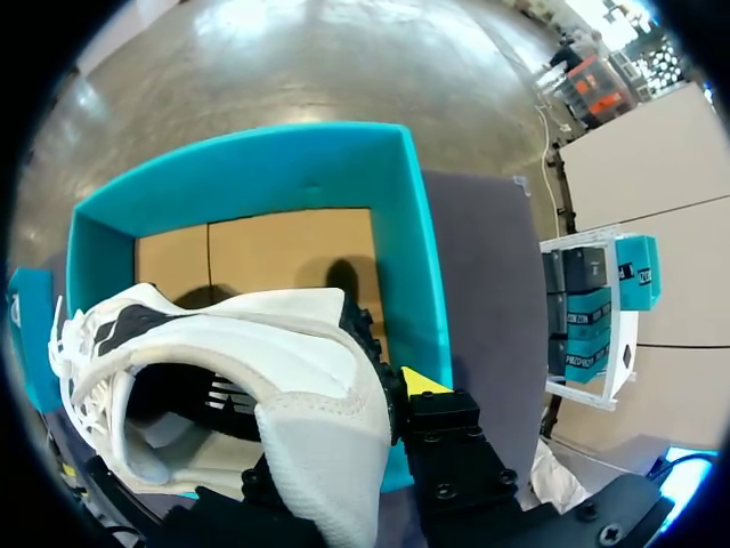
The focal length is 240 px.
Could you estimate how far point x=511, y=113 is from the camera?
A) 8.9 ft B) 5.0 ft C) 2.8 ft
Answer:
B)
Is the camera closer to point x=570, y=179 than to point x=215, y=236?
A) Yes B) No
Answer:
B)
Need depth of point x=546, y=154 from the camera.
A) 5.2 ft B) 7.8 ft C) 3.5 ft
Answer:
A)
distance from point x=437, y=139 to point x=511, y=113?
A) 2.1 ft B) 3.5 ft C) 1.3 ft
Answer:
B)
